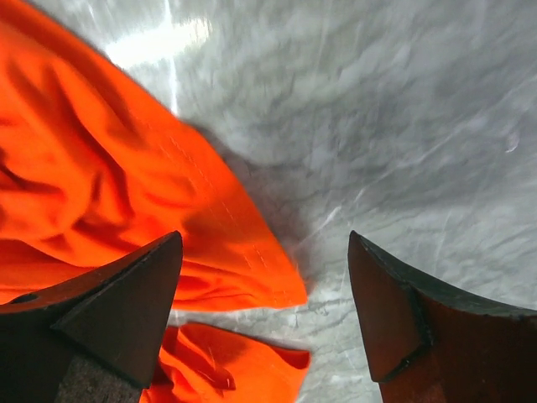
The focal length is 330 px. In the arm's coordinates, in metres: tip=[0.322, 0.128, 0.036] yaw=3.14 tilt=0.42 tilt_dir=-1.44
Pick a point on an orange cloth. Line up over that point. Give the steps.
Orange cloth: at (211, 364)
Going straight down, the gripper lands at: (268, 214)
Gap right in the image ≈ -0.038 m
Gap up in the image ≈ -0.106 m
Image right, in the arm's axes = (cos(yaw), sin(yaw)) = (cos(3.14), sin(3.14)) = (-1.000, 0.002)
Image up, in the arm's axes = (-sin(yaw), cos(yaw)) = (-0.002, -1.000)
Move = gap right * image right + gap up * image up = -0.038 * (-1.000, 0.002) + (-0.106) * (-0.002, -1.000) = (0.038, 0.106) m
New position = tip + move = (0.322, 0.128) + (0.038, 0.106) = (0.360, 0.234) m
Distance to move = sqrt(0.038^2 + 0.106^2) = 0.113 m
Lined up to begin with (within 0.02 m)? 0.113 >= 0.02, so no
